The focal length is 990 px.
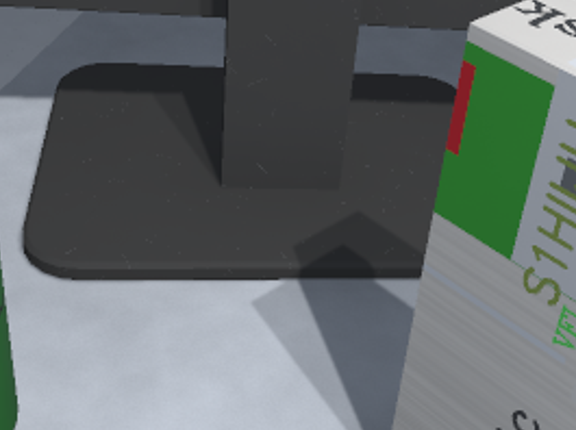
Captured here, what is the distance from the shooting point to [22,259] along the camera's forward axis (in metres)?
0.433

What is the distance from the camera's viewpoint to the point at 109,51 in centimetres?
58.0

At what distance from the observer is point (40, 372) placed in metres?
0.384

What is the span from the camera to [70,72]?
21.17 inches

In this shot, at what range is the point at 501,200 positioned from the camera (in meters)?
0.259

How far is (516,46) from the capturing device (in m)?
0.235
